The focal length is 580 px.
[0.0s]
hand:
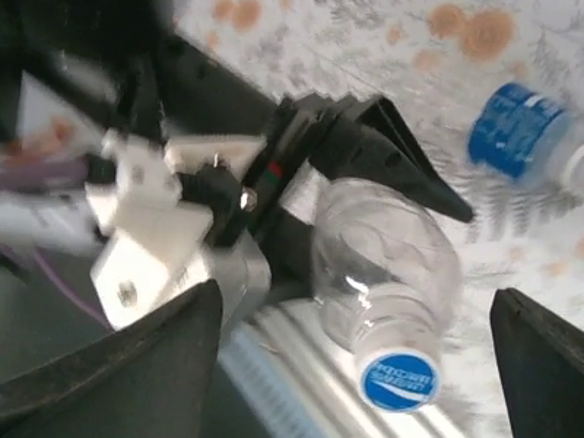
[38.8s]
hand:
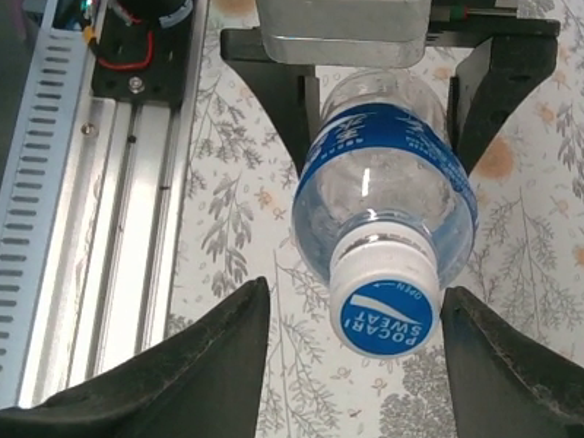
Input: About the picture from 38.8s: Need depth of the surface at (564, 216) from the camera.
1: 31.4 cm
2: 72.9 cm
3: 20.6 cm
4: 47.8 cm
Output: 4
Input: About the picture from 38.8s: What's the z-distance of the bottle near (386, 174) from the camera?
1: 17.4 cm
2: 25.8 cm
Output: 1
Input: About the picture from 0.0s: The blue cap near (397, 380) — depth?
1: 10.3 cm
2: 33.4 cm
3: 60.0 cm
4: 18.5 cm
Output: 4
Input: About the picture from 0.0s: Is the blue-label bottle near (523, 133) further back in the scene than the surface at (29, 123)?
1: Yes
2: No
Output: 2
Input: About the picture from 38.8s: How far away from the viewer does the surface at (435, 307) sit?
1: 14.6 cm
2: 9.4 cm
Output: 1
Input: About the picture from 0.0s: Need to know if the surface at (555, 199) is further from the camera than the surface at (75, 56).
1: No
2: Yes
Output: 2
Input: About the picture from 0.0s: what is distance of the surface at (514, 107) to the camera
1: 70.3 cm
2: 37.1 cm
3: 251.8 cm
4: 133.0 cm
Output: 2
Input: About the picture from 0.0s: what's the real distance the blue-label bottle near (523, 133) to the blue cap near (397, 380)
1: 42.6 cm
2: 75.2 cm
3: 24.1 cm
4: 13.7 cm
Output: 3
